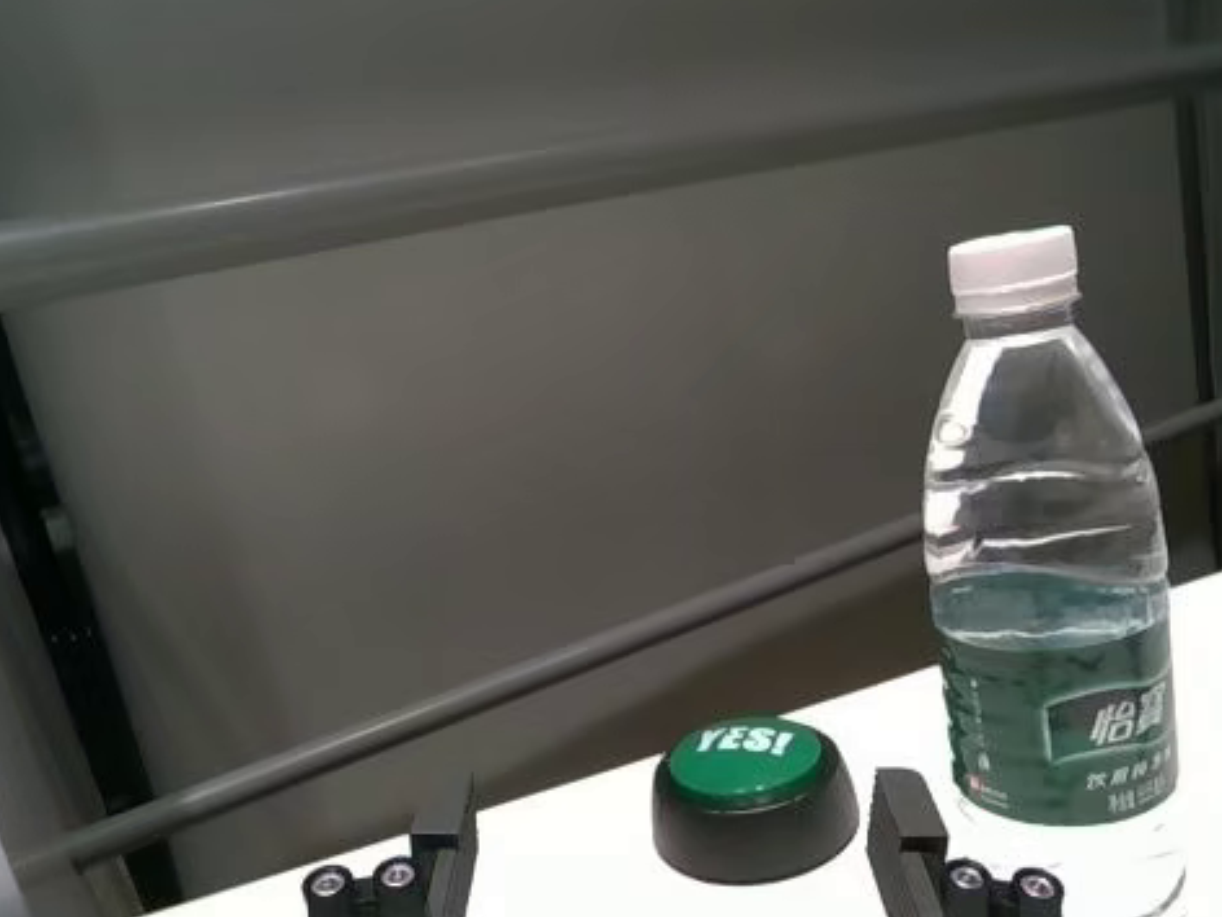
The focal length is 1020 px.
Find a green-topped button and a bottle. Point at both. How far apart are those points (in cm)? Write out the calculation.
Green-topped button: at (746, 762), depth ≈ 40.2 cm
Bottle: at (1047, 555), depth ≈ 26.4 cm
Offset in the image plane ≈ 10.6 cm
Depth offset = 40.2 - 26.4 = 13.8 cm
Straight-line distance = √(offset in the image plane² + depth offset²) = √(10.6² + 13.8²) = 17.4 cm
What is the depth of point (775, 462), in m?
1.01
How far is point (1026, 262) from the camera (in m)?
0.26
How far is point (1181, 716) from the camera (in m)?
0.44
